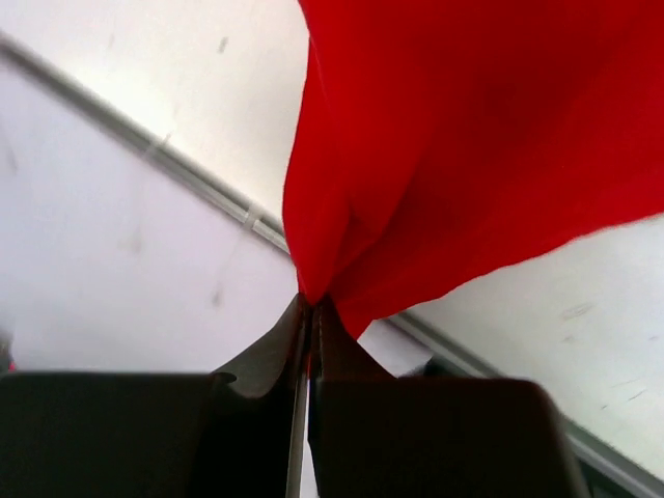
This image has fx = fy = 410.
Query: Please report the distance between the lens and the cloth near 458,135. (in cm) Round it. Spell it out.
Result: Fourteen centimetres.
Query: Tell me how far into the scene the spot at 617,389 sits, measured from the camera. (in cm) Round it. Spell it out.
Result: Nineteen centimetres.
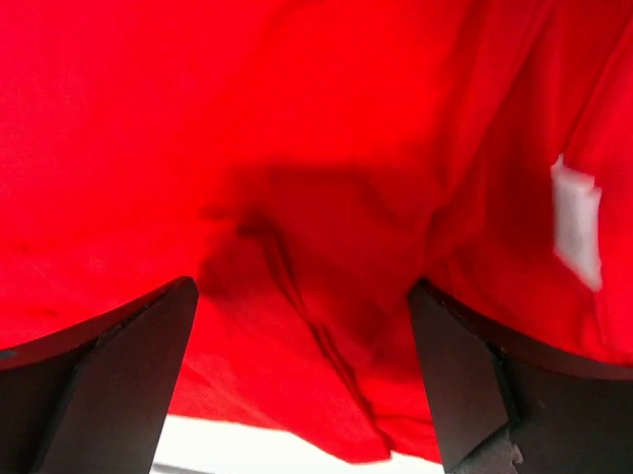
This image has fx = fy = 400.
Query: Please report the distance between the lens and the cloth near 329,198. (in cm) Round it. Spell it out.
Result: Thirteen centimetres.
Query: Tell me how far into the scene the spot at 101,329 sits, measured from the camera. (in cm) Round it. Spell it out.
Result: Nine centimetres.
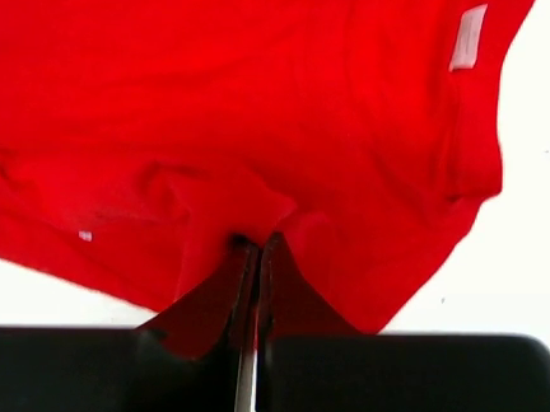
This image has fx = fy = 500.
Query: Please report the distance between the lens and the spot at 541,56. (in cm) Round it. Spell it out.
Result: Twenty-five centimetres.
Query: Tell me how far into the scene the small white label near 466,36 sits, measured from the camera. (in cm) Round it. Spell it out.
Result: Twenty-four centimetres.
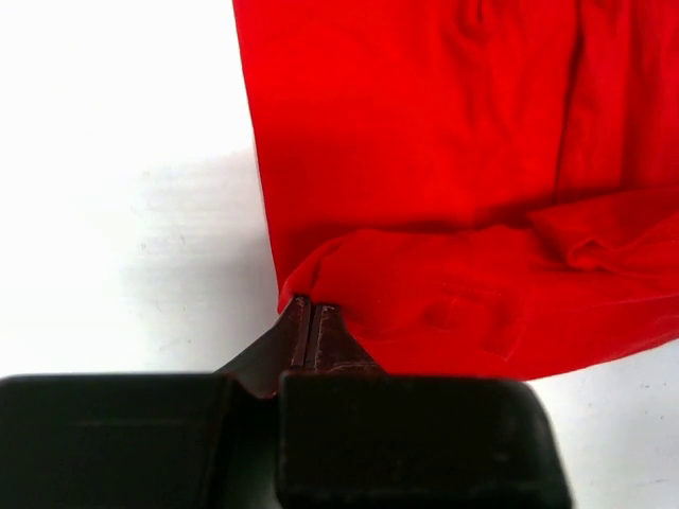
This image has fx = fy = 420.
Query: Please report the distance between the lens and the folded hem near 318,279. (in cm) Round it. Spell it out.
Result: Seventeen centimetres.
Query: Tell me how far into the scene the spot at 657,472 sits, measured from the camera. (in cm) Round it. Spell it out.
Result: Thirty-two centimetres.
